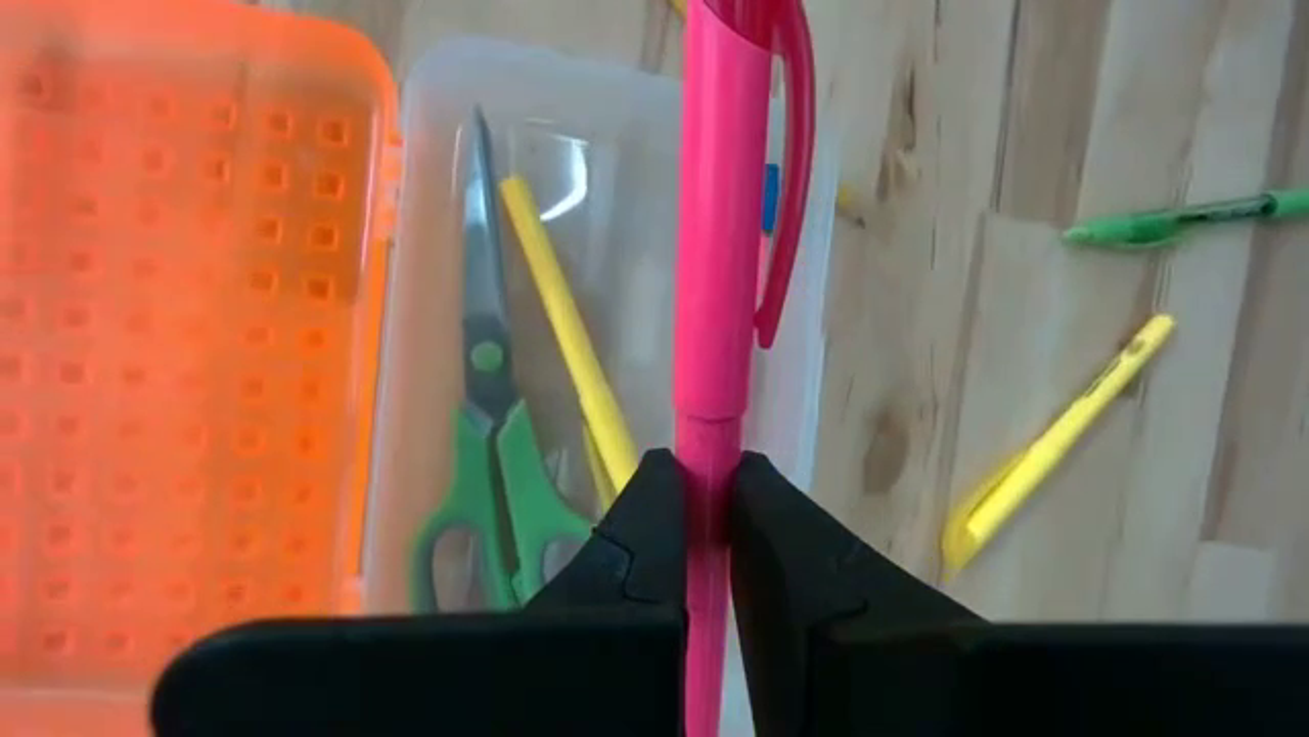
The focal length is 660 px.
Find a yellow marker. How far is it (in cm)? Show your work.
Position in the image: (997, 498)
Opposite edges: (943, 555), (1165, 315)
Apparent size = √((1165 - 943)² + (555 - 315)²) = 327 px
Actual size ≈ 13.7 cm
Depth = focal length · actual size / apparent size = 660 · 13.7 / 327 = 27.7 cm
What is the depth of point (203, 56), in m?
0.197
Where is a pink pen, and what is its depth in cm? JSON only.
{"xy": [725, 109], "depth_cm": 8.0}
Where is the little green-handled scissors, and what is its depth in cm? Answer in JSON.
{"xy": [502, 494], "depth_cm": 21.8}
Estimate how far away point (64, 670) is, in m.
0.206
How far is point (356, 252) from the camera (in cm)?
21.6
